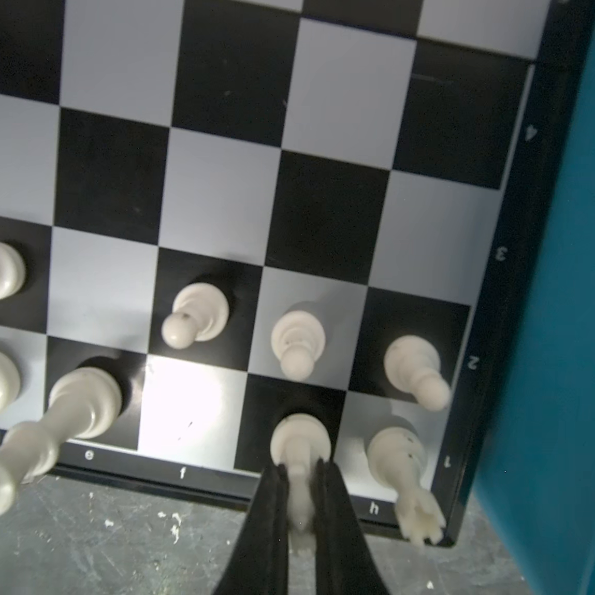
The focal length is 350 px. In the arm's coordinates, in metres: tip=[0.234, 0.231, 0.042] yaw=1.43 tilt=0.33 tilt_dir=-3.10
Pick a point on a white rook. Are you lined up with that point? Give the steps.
White rook: pixel (396, 453)
Spot straight below the gripper: (294, 481)
Gap right in the picture ≈ 0.029 m
Gap up in the picture ≈ 0.002 m
Picture right, in the arm's axes = (cos(yaw), sin(yaw)) = (cos(1.43), sin(1.43)) = (0.140, 0.990)
Picture up, in the arm's axes = (-sin(yaw), cos(yaw)) = (-0.990, 0.140)
Move = gap right × picture right + gap up × picture up = 0.029 × (0.140, 0.990) + 0.002 × (-0.990, 0.140) = (0.002, 0.029) m
New position = tip + move = (0.234, 0.231) + (0.002, 0.029) = (0.236, 0.260) m
Length of the move = √(0.002² + 0.029²) = 0.029 m
Lined up (within 0.02 m)? 0.029 ≥ 0.02, so no
